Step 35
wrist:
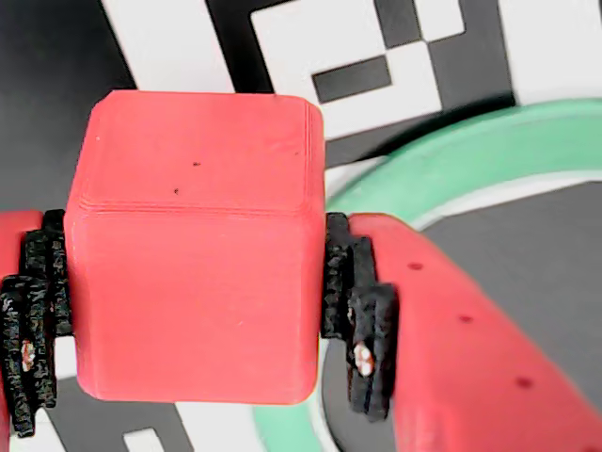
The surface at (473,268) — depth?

~9.4 centimetres

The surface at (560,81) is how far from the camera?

~8.2 centimetres

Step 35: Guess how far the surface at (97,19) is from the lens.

~7.4 centimetres

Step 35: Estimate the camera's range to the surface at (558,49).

~8.0 centimetres

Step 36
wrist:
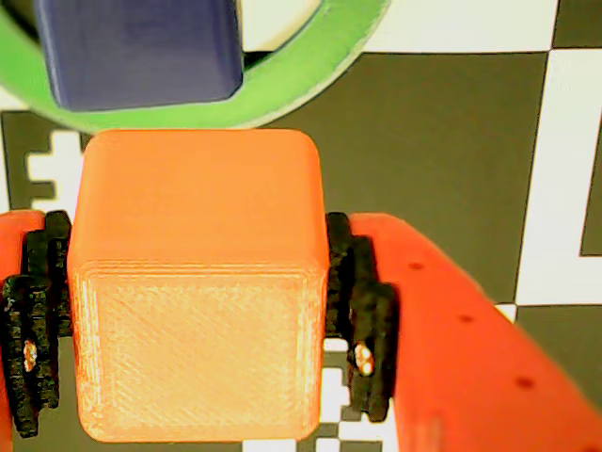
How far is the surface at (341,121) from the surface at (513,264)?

~6.3 centimetres

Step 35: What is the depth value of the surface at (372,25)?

~7.7 centimetres

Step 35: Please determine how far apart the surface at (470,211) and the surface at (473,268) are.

~1.0 centimetres

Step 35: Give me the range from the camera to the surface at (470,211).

~8.9 centimetres

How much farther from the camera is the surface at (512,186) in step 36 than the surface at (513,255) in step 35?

6.8 centimetres

